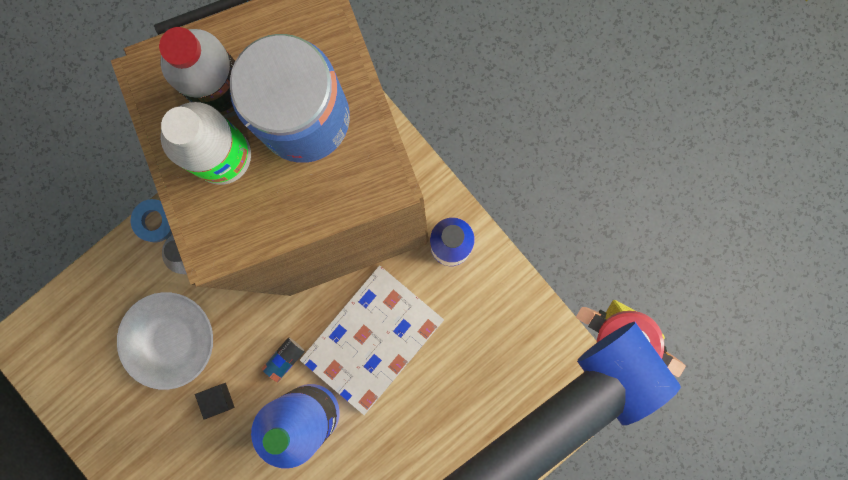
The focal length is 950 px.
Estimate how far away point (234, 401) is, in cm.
143.0
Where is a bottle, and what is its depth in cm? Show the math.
Pixel: (295, 425)
Opposite edges: (272, 401), (318, 448)
Size in pixels = sqrt((318 - 272)^2 + (448 - 401)^2) = 66 px
Physical size ≈ 8.3 cm
Depth = focal length * physical size / size in pixels = 950 * 8.3 / 66 = 119.5 cm
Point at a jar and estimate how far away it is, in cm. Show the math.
Pixel: (290, 97)
Opposite edges: (254, 134), (328, 60)
Size in pixels = sqrt((328 - 254)^2 + (134 - 60)^2) = 105 px
Physical size ≈ 8.5 cm
Depth = focal length * physical size / size in pixels = 950 * 8.5 / 105 = 76.9 cm
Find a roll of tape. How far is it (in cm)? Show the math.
Pixel: (140, 221)
Opposite edges: (142, 202), (155, 241)
Size in pixels = sqrt((155 - 142)^2 + (241 - 202)^2) = 41 px
Physical size ≈ 6.3 cm
Depth = focal length * physical size / size in pixels = 950 * 6.3 / 41 = 146.0 cm
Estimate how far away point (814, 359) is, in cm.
210.9
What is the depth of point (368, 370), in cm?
141.5
